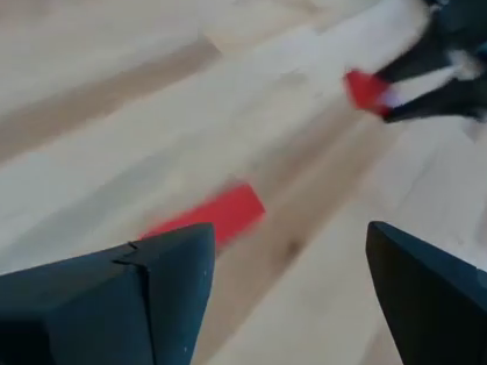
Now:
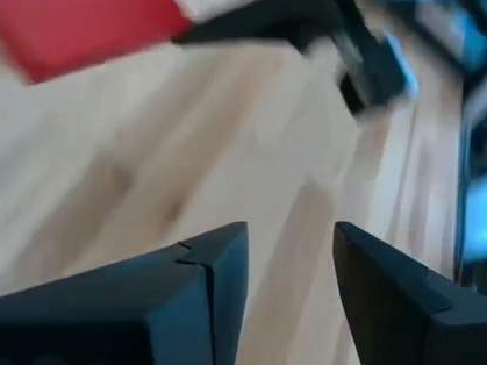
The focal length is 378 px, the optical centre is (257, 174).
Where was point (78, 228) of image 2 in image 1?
hidden
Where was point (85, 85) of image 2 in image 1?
[232, 112]
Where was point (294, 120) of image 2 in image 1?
[416, 187]
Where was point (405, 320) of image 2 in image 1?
on the gripper
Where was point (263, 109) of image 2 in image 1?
[387, 170]
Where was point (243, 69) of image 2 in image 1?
[372, 127]
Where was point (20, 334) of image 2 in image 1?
on the gripper
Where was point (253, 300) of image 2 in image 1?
out of view
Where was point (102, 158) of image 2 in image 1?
[235, 183]
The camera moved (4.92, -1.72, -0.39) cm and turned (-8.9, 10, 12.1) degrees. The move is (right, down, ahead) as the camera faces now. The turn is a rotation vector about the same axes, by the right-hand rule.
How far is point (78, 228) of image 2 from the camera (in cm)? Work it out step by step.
Same point in image 1: hidden, so can't triangulate
Depth ≈ 26.4 cm
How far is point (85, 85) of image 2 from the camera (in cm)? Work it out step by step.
Same point in image 1: (232, 112)
Lens distortion: small
With the camera's turn undone = (232, 112) rotated by (8.9, -10, -12.1) degrees = (142, 61)
Shift in x = 142 − 85 = 57 px
Pixels from centre = 142 − 257 = -115 px
Depth = (focal length × move right − pixels from centre × move ahead) ÷ shift = (378 × 4.92 − (-115) × (-0.39)) ÷ 57 = (1859.76 − 44.85) ÷ 57 = 1814.91 ÷ 57 = 31.8 cm
